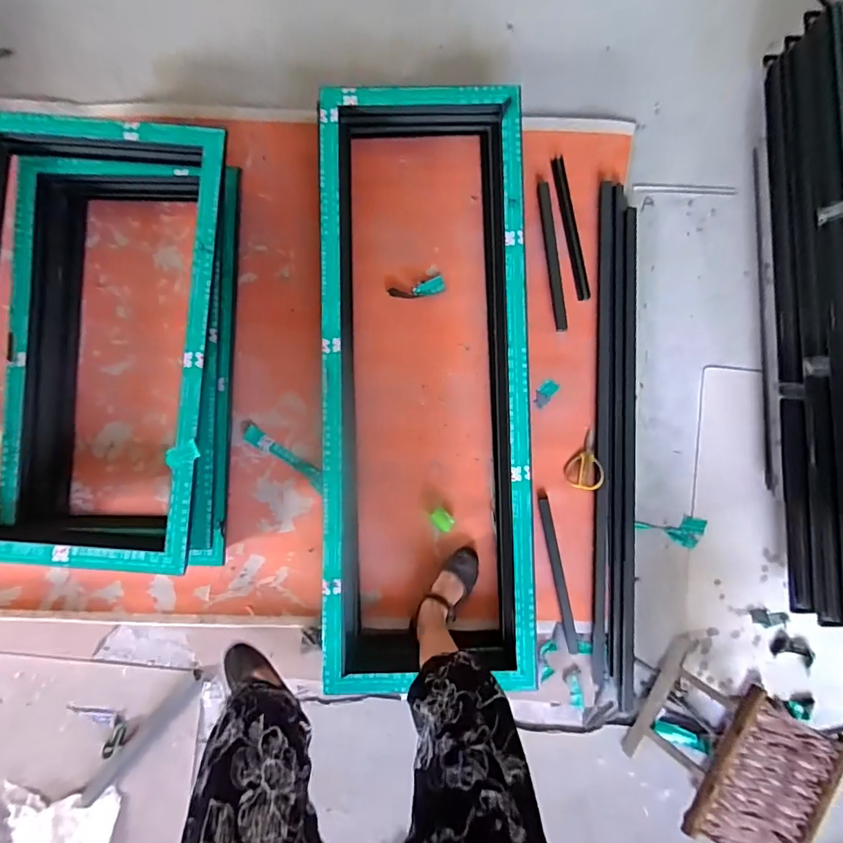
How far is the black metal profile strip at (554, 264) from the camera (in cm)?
124.1
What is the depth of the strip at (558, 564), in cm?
121.2
